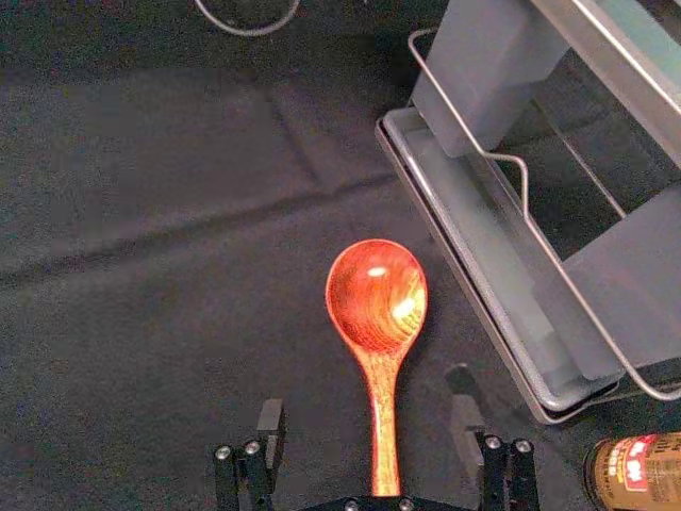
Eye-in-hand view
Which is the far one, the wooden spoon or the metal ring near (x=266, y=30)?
The metal ring
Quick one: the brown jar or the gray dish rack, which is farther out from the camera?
The gray dish rack
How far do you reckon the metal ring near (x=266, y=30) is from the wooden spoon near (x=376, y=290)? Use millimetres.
258mm
